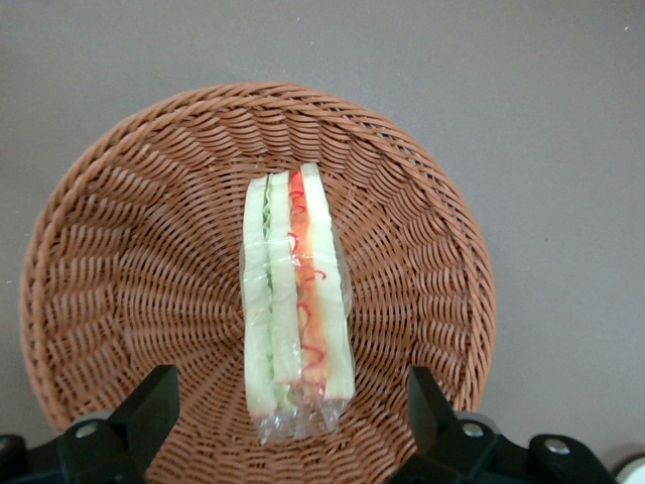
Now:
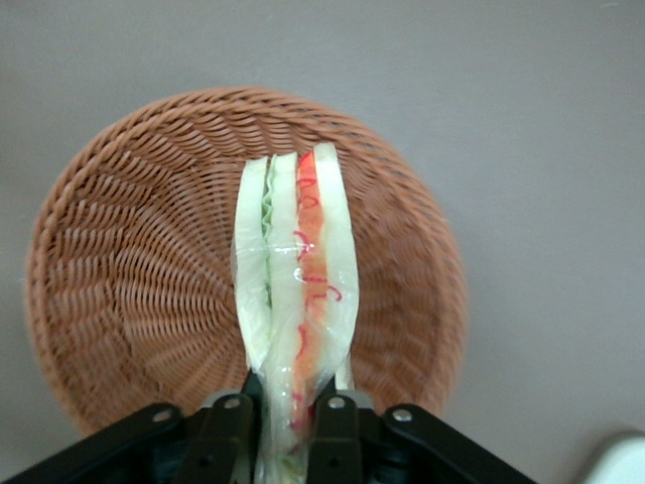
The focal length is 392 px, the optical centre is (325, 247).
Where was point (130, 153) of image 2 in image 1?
[149, 146]
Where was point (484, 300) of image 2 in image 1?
[502, 313]
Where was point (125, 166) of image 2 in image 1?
[142, 161]
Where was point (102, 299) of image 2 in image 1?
[103, 304]
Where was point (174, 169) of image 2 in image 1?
[191, 167]
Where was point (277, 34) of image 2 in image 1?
[303, 37]
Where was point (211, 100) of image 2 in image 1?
[241, 94]
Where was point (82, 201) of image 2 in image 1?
[92, 195]
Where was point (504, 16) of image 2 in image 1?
[526, 33]
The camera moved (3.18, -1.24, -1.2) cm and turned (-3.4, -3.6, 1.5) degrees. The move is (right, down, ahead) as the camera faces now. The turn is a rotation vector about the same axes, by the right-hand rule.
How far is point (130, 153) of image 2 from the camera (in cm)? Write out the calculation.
Match in image 1: (149, 146)
Lens distortion: small
Corrected for the turn = (149, 146) rotated by (3.4, 3.6, -1.5) degrees = (172, 128)
Shift in x = 172 − 130 = 42 px
Pixels from centre = 172 − 325 = -153 px
Depth = (focal length × move right − pixels from centre × move ahead) ÷ shift = (392 × 3.18 − (-153) × (-1.2)) ÷ 42 = (1246.56 − 183.6) ÷ 42 = 1062.96 ÷ 42 = 25.3 cm
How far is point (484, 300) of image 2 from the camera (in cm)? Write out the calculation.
Match in image 1: (502, 313)
Lens distortion: small
Corrected for the turn = (502, 313) rotated by (3.4, 3.6, -1.5) degrees = (532, 286)
Shift in x = 532 − 484 = 48 px
Pixels from centre = 532 − 325 = 207 px
Depth = (focal length × move right − pixels from centre × move ahead) ÷ shift = (392 × 3.18 − 207 × (-1.2)) ÷ 48 = (1246.56 − (-248.4)) ÷ 48 = 1494.96 ÷ 48 = 31.1 cm
